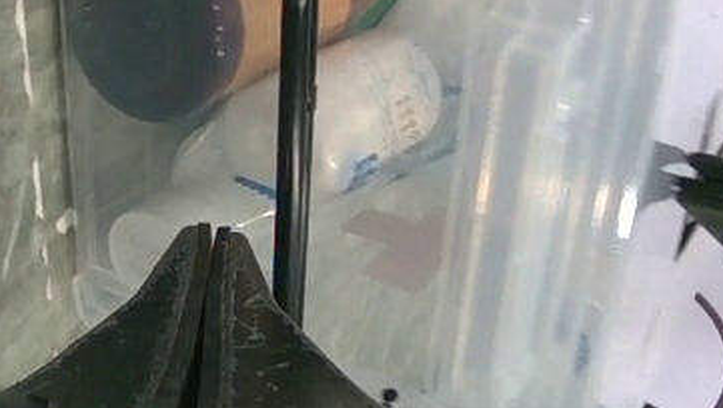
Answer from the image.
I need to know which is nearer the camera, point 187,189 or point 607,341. point 607,341
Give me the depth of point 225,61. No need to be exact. approx. 18 centimetres
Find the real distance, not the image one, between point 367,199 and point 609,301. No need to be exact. approx. 7 centimetres
